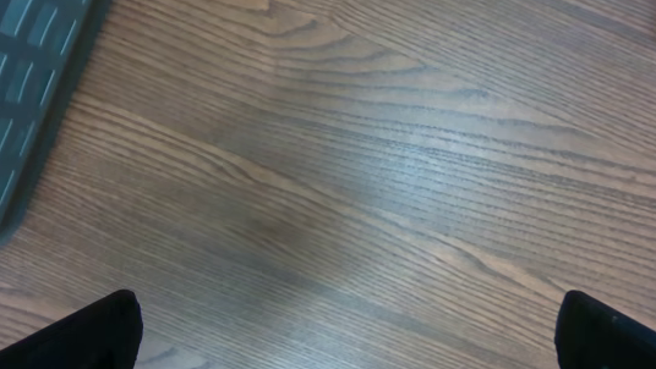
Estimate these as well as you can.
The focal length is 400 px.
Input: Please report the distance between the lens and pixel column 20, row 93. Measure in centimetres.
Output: 24.3 centimetres
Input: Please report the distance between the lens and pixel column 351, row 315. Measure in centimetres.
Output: 32.1 centimetres
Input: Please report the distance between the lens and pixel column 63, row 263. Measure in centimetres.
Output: 32.1 centimetres
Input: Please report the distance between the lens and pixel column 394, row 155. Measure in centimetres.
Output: 31.3 centimetres
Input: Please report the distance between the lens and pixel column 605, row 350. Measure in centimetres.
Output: 7.2 centimetres
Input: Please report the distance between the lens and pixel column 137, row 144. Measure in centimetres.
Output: 31.5 centimetres
